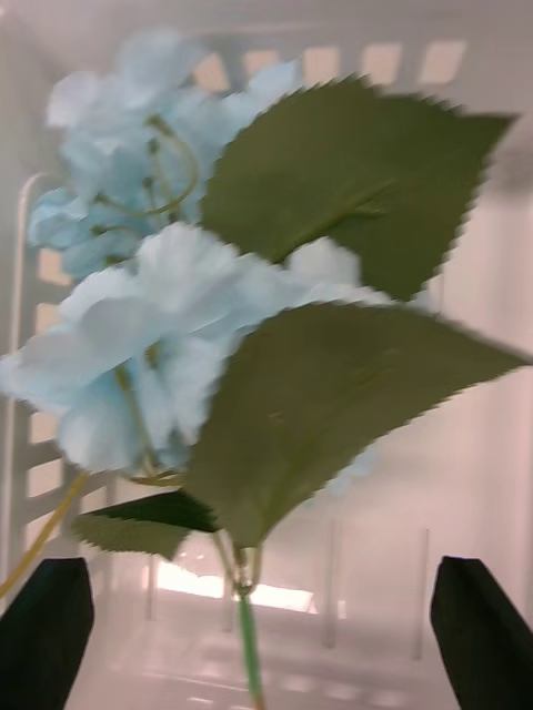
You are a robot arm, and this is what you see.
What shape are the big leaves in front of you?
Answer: Broad and pointed, with jagged edges
i need the depth for the slotted wall at <333, 62>
Answer: 0.183 m.
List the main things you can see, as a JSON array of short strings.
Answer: ["pale blue flowers", "green leaves", "stems", "white plastic basket", "dark gripper fingers"]
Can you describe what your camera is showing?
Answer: Pale blue flowers with large green leaves lie in a white plastic basket with slotted sides, between two dark gripper fingers.
